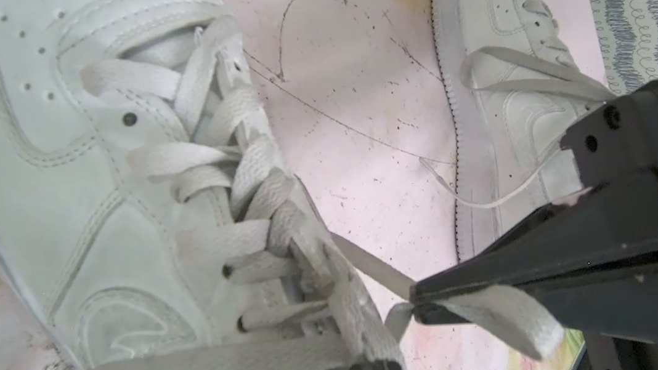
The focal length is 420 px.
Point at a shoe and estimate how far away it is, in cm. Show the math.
Location: (518, 88)
Endpoints: (446, 92), (588, 77)
Span in pixels = sqrt((588 - 446)**2 + (92 - 77)**2) = 143 px
Physical span ~ 9.9 cm
Depth = focal length * physical span / span in pixels = 420 * 9.9 / 143 = 29.1 cm
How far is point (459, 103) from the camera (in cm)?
32.5
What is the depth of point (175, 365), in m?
0.113
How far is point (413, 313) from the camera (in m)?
0.143
